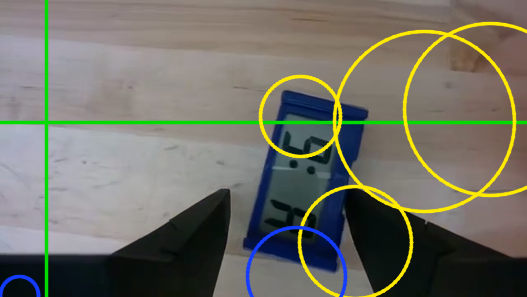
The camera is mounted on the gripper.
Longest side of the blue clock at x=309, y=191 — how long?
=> 2.3 inches
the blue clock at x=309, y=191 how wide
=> 1.2 inches
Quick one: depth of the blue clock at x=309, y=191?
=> 3.8 inches
